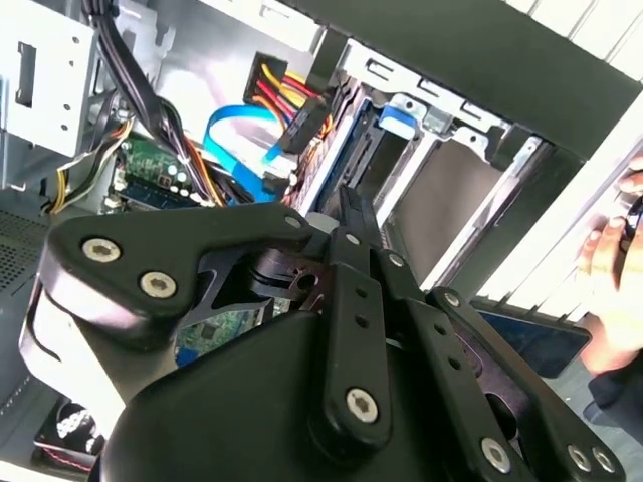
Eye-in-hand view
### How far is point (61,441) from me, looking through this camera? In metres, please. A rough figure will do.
Estimated at 0.33 m.

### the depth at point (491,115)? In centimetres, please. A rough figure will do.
Approximately 17 cm.

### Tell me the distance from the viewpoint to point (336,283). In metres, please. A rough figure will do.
Its depth is about 0.09 m.

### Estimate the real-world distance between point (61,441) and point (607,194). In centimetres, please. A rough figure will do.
Just about 54 cm.

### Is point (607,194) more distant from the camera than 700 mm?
No.

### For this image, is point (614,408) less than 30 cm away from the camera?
No.

